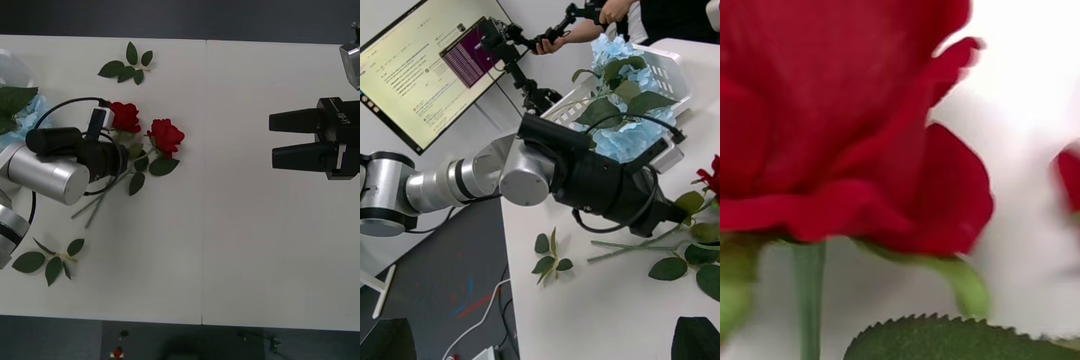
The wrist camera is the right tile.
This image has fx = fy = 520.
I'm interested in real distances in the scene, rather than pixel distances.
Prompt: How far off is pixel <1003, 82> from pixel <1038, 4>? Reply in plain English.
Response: Around 3.4 centimeters, point to point.

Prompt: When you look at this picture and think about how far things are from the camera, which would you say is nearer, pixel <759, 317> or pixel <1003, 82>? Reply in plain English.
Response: I'd say pixel <759, 317>.

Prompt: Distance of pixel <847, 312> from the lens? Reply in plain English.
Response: Maybe 13.5 centimeters.

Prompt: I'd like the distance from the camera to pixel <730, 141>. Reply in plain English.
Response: Maybe 8.1 centimeters.

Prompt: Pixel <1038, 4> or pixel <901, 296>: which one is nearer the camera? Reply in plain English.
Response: Pretty sure it's pixel <901, 296>.

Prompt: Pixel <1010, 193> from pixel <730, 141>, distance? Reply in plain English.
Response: Looks like 9.9 centimeters.

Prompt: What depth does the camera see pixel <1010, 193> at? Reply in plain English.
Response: About 15.8 centimeters.

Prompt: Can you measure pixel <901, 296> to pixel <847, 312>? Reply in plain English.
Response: Roughly 1.6 centimeters in a straight line.

